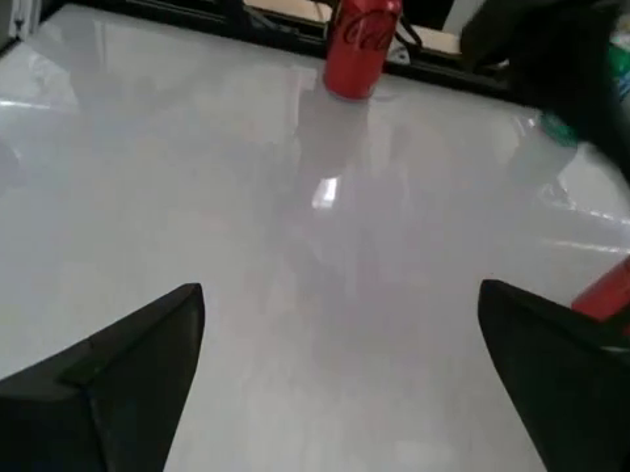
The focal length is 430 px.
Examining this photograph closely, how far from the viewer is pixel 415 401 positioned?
28.8 centimetres

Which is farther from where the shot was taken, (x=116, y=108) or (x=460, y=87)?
(x=460, y=87)

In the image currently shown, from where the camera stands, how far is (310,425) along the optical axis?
263 mm

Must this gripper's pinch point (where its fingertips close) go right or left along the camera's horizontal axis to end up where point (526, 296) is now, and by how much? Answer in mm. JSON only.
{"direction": "right", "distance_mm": 39}

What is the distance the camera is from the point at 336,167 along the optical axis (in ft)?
1.39

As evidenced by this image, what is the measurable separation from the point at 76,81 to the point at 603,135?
1.497 ft

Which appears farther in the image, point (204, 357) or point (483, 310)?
point (204, 357)

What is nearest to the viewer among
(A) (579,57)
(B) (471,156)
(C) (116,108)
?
(A) (579,57)

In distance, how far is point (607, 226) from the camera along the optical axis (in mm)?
460

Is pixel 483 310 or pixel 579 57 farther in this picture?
pixel 579 57

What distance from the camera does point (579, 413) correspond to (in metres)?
0.07

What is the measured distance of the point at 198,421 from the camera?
250 millimetres

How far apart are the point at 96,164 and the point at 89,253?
0.319 ft

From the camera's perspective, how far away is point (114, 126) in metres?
0.40

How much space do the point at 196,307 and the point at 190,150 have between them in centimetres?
32.8

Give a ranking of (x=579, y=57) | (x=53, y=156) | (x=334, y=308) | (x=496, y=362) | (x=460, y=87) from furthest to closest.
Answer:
(x=460, y=87) > (x=53, y=156) > (x=334, y=308) > (x=579, y=57) > (x=496, y=362)

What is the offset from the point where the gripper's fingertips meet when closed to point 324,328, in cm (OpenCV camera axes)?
(0.0, 4.9, 19.8)

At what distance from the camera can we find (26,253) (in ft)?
0.96

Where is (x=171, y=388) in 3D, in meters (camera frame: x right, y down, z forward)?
(-0.029, 0.031, 0.085)

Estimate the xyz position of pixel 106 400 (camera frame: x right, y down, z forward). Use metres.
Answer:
(-0.031, 0.025, 0.062)

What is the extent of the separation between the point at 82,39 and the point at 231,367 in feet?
1.41

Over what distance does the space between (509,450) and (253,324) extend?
18.8cm

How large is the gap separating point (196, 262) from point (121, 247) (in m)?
0.06

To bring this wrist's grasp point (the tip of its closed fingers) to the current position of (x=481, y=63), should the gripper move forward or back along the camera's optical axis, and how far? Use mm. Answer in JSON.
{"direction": "forward", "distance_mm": 117}

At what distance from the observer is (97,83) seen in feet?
1.42

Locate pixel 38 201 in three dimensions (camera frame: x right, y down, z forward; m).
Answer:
(-0.216, -0.027, 0.323)

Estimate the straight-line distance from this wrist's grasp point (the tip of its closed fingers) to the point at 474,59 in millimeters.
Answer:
180
